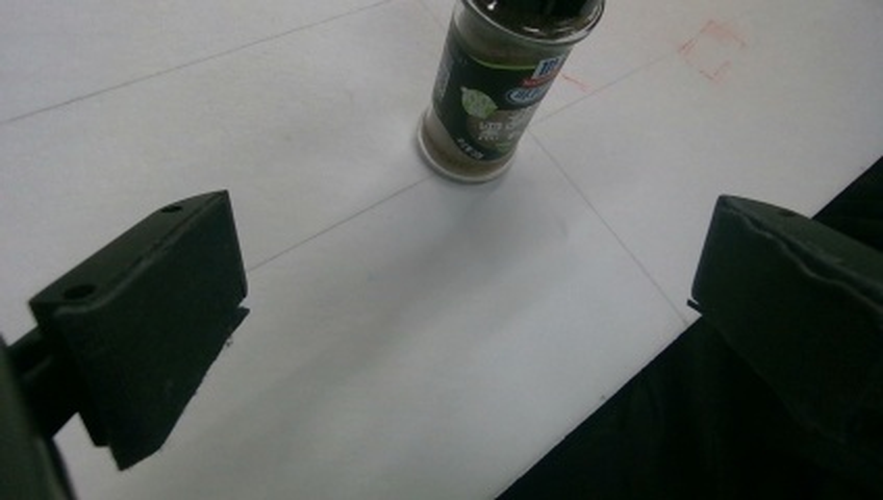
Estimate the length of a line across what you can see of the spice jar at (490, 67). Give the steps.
True size ≈ 3.5 cm
Edge pixels: (446, 40), (542, 99)
Apparent size = √((542 - 446)² + (99 - 40)²) = 113 px
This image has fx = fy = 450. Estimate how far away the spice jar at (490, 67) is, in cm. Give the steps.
Distance = focal length · true size / apparent size = 450 · 3.5 / 113 = 13.9 cm
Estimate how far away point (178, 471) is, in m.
0.128
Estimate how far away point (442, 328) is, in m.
0.160
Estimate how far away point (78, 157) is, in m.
0.159
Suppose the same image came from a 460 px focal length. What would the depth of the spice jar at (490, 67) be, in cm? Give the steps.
Distance = focal length · true size / apparent size = 460 · 3.5 / 113 = 14.2 cm
